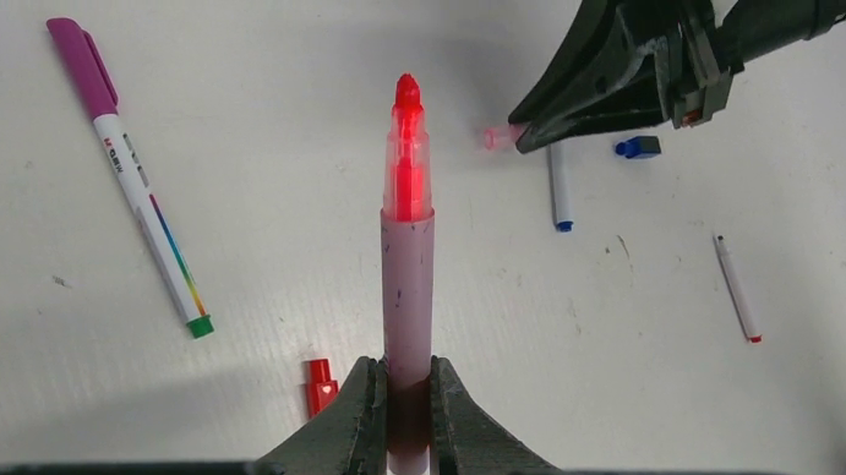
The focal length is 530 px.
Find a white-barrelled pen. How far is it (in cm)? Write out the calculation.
Position in the image: (743, 309)
Opposite edges: (716, 237), (756, 341)
Apparent size = sqrt((756 - 716)^2 + (341 - 237)^2) = 111 px
True size ≈ 8.5 cm
Depth = focal length * true size / apparent size = 530 * 8.5 / 111 = 40.6 cm
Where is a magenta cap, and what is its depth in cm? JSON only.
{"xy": [72, 42], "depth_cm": 21.4}
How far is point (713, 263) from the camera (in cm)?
40.0
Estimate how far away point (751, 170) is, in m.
0.441
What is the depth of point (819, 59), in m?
0.523
